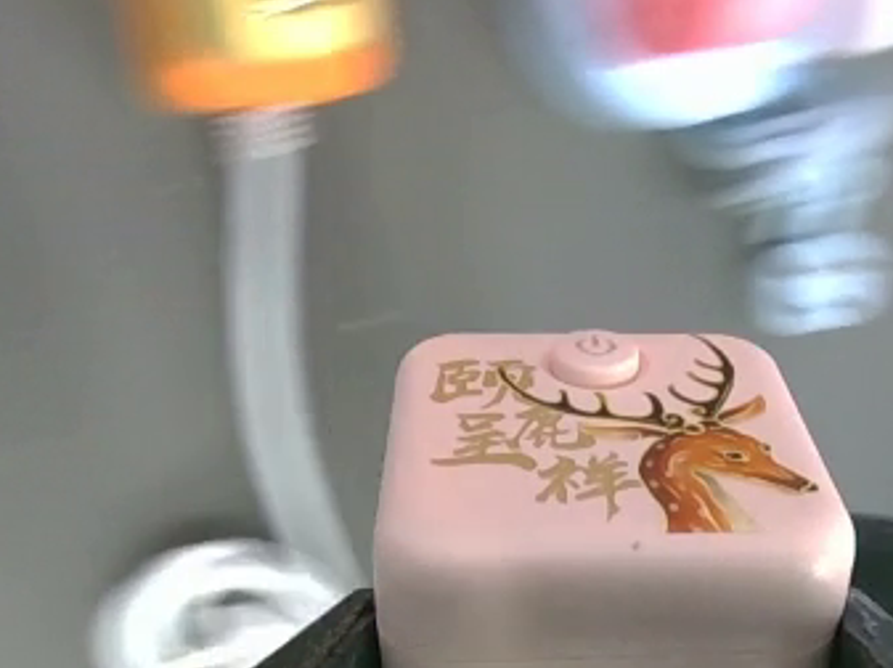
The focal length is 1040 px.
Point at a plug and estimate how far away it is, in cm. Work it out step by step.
Position in the image: (613, 531)
Endpoints: (380, 609), (844, 599)
Span in pixels = √((844 − 380)² + (609 − 599)²) = 464 px
True span ≈ 5.3 cm
Distance = focal length × true span ÷ span in pixels = 1040 × 5.3 ÷ 464 = 11.9 cm
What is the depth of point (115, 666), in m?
0.289
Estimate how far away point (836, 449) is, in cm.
45.9
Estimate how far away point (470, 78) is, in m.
0.311
